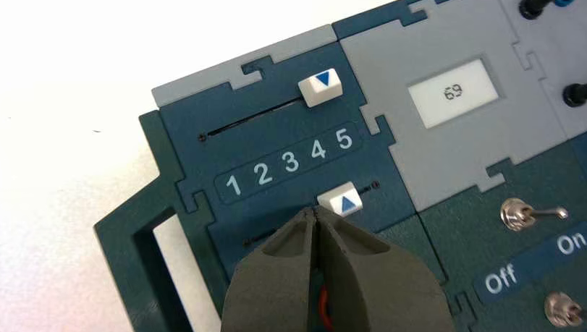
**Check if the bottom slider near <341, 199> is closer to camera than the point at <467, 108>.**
yes

